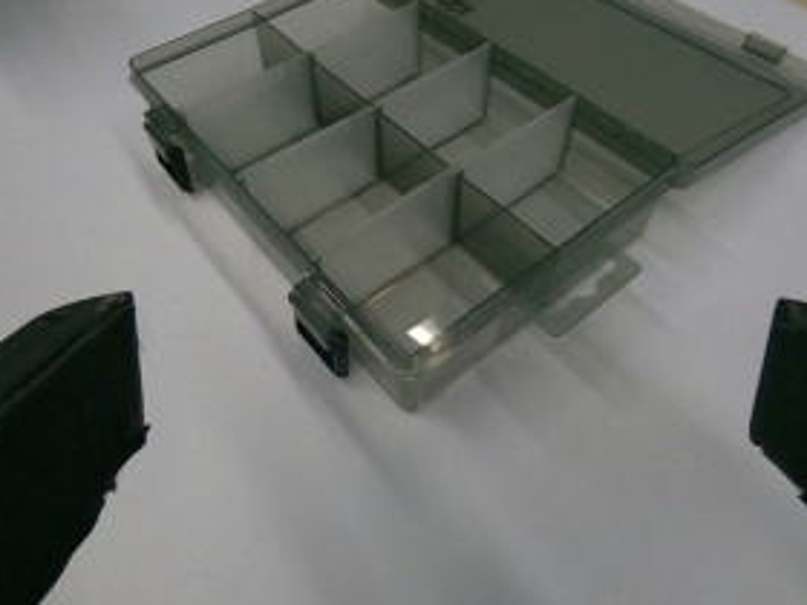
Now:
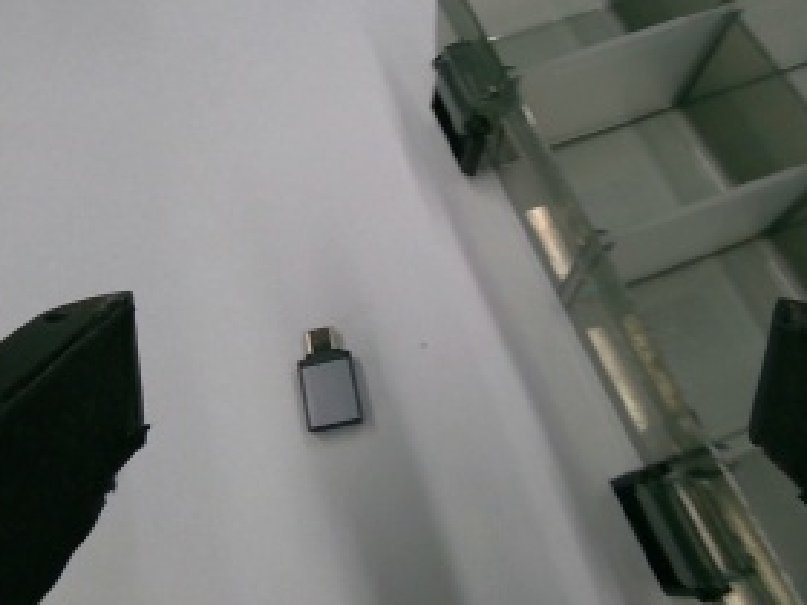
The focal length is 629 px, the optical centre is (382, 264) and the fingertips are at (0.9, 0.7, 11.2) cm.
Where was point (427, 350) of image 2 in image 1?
[177, 300]
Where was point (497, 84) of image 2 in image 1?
[176, 124]
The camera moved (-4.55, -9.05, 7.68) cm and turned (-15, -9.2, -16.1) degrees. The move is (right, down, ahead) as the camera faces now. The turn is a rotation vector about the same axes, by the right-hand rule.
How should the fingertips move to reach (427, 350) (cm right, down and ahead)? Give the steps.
In image 1: (177, 300)
Lens distortion: small
With the camera's turn undone = (177, 300) rotated by (15, 9.2, 16.1) degrees = (300, 93)
Parallax in y = 93 − 350 = -257 px
Pixels from centre = 93 − 264 = -171 px
Depth = (focal length × move down − pixels from centre × move ahead) / parallax = (629 × (-9.05) − (-171) × 7.68) / (-257) = (-5692.45 − (-1313.28)) / (-257) = -4379.17 / (-257) = 17.0 cm
Right of the camera = (x − centre x) × depth / focal length = (427 − 382) × 17.0 / 629 = 1.2 cm
Down from the camera = (y − centre y) × depth / focal length = (350 − 264) × 17.0 / 629 = 2.3 cm
From the fingertips = (right, down, depth) − fingertips = (1.2, 2.3, 17.0) − (0.9, 0.7, 11.2) = (0.3, 1.6, 5.8) cm
Between the fingers? no
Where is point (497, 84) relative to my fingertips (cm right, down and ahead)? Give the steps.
In image 1: (176, 124)
Lens distortion: small
With the camera's turn undone = (176, 124) rotated by (15, 9.2, 16.1) degrees = (340, -97)
Parallax in y = -97 − 84 = -181 px
Pixels from centre = -97 − 264 = -361 px
Depth = (focal length × move down − pixels from centre × move ahead) / parallax = (629 × (-9.05) − (-361) × 7.68) / (-181) = (-5692.45 − (-2772.48)) / (-181) = -2919.97 / (-181) = 16.1 cm
Right of the camera = (x − centre x) × depth / focal length = (497 − 382) × 16.1 / 629 = 2.9 cm
Down from the camera = (y − centre y) × depth / focal length = (84 − 264) × 16.1 / 629 = -4.6 cm
From the fingertips = (right, down, depth) − fingertips = (2.9, -4.6, 16.1) − (0.9, 0.7, 11.2) = (2.0, -5.3, 4.9) cm
Between the fingers? no
